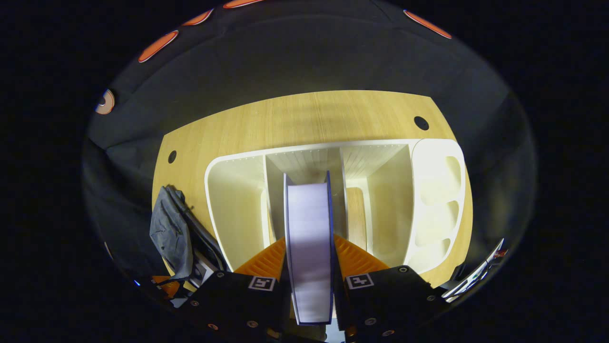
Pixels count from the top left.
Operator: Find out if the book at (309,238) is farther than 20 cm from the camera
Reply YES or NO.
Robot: NO.
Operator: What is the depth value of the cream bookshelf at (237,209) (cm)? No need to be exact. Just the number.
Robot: 22
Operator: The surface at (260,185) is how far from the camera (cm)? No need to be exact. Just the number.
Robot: 28
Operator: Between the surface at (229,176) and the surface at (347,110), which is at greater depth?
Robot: surface at (347,110)
